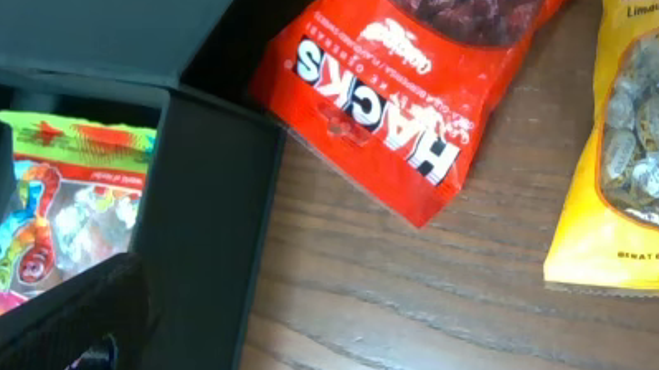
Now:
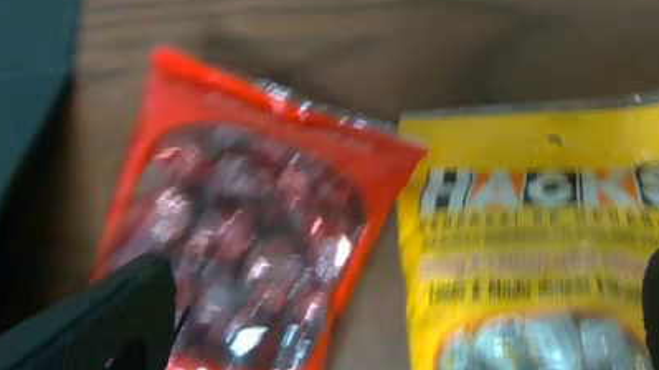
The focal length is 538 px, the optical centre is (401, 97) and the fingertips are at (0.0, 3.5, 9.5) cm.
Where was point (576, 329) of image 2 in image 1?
out of view
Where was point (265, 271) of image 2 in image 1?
out of view
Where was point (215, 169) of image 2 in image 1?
out of view
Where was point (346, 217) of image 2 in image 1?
out of view
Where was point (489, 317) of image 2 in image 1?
out of view
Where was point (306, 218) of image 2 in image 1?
out of view
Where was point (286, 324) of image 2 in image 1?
[501, 17]
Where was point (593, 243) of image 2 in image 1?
out of view
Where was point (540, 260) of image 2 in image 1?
out of view
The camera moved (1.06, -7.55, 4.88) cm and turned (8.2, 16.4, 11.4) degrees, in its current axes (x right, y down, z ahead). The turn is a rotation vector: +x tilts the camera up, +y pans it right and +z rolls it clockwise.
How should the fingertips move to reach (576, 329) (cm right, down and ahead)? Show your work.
Same point in image 1: out of view, so can't triangulate
Estimated depth ≈ 16.1 cm
Right of the camera = (x − centre x) × depth / focal length = (576 − 401) × 16.1 / 538 = 5.2 cm
Down from the camera = (y − centre y) × depth / focal length = (329 − 97) × 16.1 / 538 = 6.9 cm
Offset = (right, down, depth) − fingertips = (5.2, 6.9, 16.1) − (0.0, 3.5, 9.5) = (5.2, 3.4, 6.6) cm
Between the fingers? no
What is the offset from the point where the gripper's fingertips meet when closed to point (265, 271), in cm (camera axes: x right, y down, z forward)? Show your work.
Same point in image 1: out of view, so can't triangulate
Estimated depth ≈ 17.4 cm
Right of the camera = (x − centre x) × depth / focal length = (265 − 401) × 17.4 / 538 = -4.4 cm
Down from the camera = (y − centre y) × depth / focal length = (271 − 97) × 17.4 / 538 = 5.6 cm
Offset = (right, down, depth) − fingertips = (-4.4, 5.6, 17.4) − (0.0, 3.5, 9.5) = (-4.4, 2.1, 7.9) cm
Between the fingers? no
